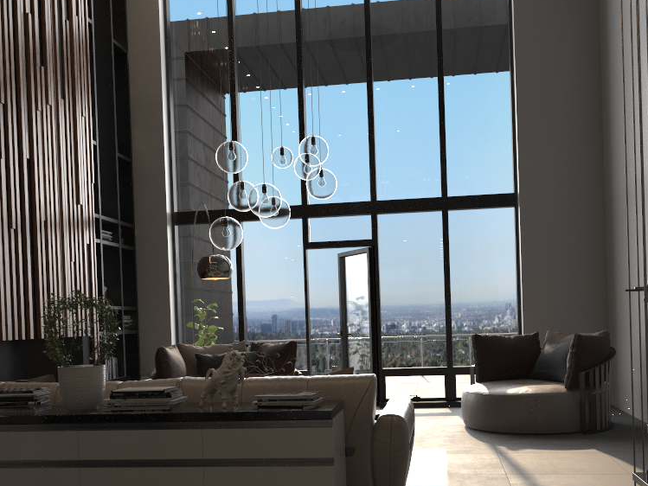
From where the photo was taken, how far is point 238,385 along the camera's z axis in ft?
12.0

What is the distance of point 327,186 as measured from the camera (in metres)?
5.84

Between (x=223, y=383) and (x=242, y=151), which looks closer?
(x=223, y=383)

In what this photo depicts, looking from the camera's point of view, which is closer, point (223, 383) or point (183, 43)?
point (223, 383)

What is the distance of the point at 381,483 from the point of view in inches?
139

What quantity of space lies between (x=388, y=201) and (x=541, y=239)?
1866mm

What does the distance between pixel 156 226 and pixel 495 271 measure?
4.22 metres

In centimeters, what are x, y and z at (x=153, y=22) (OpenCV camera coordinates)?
(-211, -272, 981)

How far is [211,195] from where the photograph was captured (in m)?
9.77

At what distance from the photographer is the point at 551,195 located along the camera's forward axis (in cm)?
886

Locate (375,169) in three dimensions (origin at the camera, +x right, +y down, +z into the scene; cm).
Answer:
(64, -89, 944)

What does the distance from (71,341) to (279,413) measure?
199 inches

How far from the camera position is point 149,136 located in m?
9.68

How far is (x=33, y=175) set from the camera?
6.95 meters

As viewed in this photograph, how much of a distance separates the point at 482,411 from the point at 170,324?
430 cm

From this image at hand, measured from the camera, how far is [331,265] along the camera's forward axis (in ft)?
89.5

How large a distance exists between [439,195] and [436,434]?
347cm

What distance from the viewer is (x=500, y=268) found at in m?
9.13

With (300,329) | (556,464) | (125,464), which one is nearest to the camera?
(125,464)

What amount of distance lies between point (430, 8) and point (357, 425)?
23.5 ft

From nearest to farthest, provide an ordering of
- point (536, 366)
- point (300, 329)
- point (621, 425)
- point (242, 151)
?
point (242, 151) → point (621, 425) → point (536, 366) → point (300, 329)

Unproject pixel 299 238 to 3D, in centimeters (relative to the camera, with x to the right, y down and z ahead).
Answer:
(-30, -5, 954)
